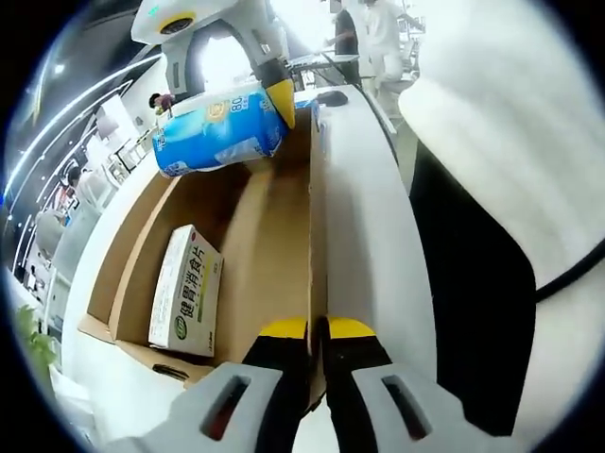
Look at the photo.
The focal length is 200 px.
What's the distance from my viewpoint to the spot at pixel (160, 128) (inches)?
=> Roughly 4.0 inches
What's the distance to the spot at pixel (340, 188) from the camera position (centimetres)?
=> Roughly 25.5 centimetres
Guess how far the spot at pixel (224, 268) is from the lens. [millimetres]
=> Roughly 211 millimetres
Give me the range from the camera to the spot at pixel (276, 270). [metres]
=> Roughly 0.196 metres
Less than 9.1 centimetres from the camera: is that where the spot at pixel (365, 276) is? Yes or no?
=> No
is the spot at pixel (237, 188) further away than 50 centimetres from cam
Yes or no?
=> No
